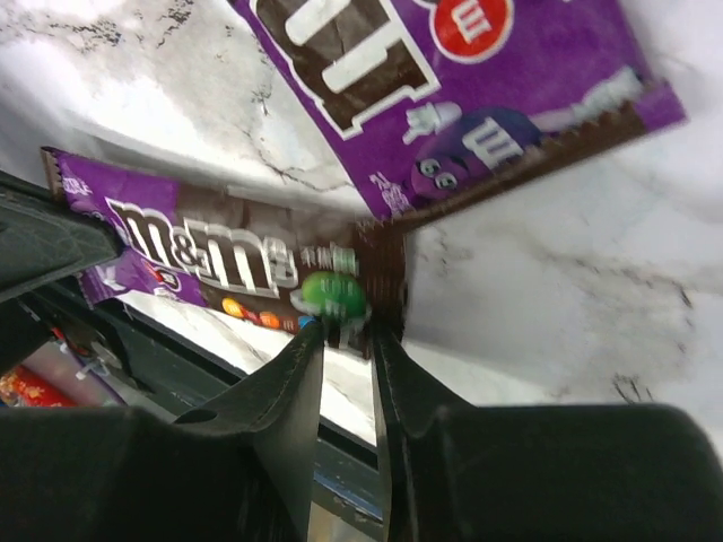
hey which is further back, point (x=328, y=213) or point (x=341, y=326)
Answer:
point (x=341, y=326)
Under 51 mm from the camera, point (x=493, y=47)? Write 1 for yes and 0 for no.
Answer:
0
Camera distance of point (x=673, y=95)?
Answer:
62 mm
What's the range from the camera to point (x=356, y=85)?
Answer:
77 mm
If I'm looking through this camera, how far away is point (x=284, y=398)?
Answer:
87 mm
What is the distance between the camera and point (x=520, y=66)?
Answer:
66 mm
